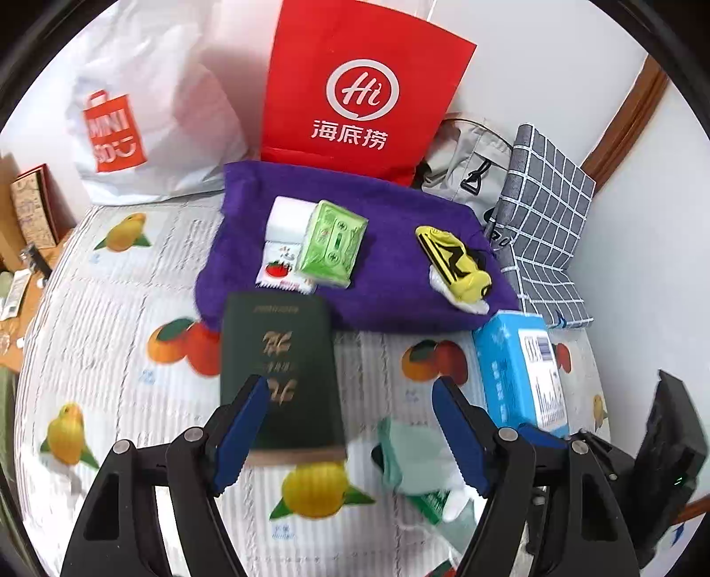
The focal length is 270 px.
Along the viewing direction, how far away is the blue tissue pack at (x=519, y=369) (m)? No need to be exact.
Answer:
0.23 metres.
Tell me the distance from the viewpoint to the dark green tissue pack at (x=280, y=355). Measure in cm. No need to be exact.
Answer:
17 centimetres.
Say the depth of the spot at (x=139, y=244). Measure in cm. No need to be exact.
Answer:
24 centimetres.
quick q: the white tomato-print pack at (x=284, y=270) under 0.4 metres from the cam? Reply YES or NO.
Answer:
YES.
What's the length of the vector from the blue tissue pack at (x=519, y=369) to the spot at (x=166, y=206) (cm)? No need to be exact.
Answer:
45 centimetres.
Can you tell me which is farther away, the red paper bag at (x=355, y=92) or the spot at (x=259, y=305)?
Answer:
The red paper bag at (x=355, y=92).
